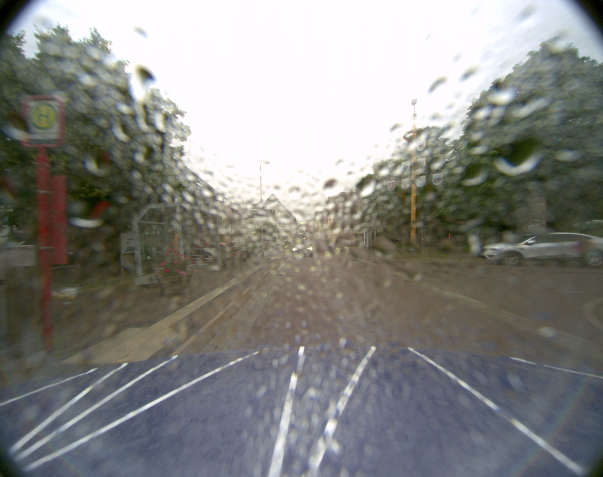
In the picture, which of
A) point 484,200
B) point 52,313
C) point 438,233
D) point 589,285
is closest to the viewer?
point 52,313

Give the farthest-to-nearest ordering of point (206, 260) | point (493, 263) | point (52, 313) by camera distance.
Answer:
point (493, 263)
point (206, 260)
point (52, 313)

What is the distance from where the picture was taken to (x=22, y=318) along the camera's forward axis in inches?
85.4

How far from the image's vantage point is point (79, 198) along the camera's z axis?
6.61 m

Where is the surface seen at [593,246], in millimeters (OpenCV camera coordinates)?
(12558, 257, 9147)

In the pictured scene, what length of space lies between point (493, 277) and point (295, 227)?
40349 millimetres

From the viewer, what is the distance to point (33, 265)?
2.47m

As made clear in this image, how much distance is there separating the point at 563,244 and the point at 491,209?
5.05 m

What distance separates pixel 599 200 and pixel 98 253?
31.0m

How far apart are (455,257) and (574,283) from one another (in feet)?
25.6

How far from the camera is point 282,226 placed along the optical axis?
39.8 m

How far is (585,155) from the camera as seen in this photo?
1299 centimetres

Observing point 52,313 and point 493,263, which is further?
point 493,263

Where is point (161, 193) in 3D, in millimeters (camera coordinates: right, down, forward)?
(-5583, -1881, 8380)

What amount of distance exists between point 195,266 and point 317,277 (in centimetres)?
652

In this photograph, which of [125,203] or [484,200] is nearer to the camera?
[125,203]

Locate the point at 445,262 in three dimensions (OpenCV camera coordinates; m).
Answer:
(8.64, 1.29, 12.81)

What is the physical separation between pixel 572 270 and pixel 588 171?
864 cm

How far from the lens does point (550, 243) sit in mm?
9780

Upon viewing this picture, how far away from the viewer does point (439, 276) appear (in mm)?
8442

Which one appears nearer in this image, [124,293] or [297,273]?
[124,293]

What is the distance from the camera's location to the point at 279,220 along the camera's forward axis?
39.8 m

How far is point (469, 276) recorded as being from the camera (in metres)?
8.32
